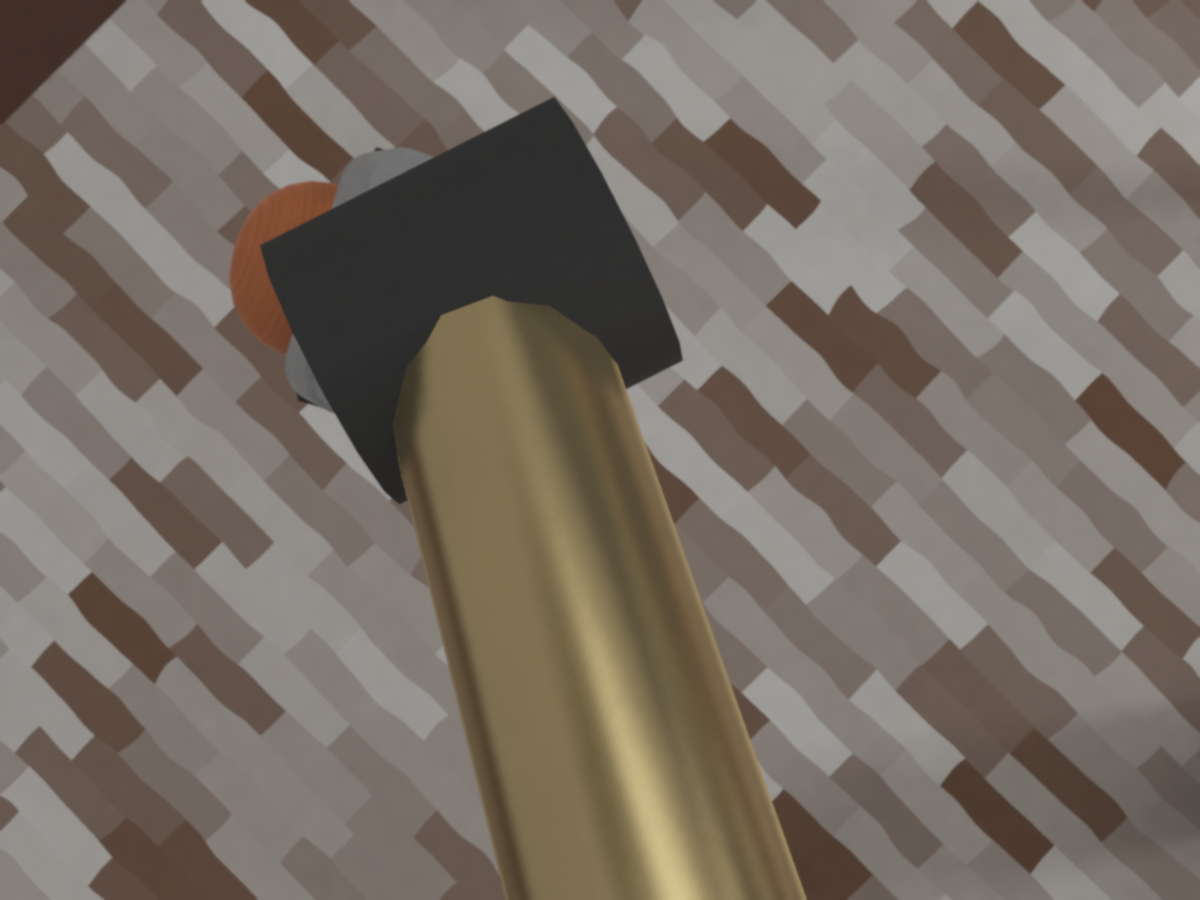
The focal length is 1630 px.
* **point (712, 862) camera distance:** 334 mm
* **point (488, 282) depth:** 418 mm
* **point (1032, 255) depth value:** 862 mm
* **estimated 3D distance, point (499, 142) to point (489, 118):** 442 mm
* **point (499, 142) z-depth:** 434 mm
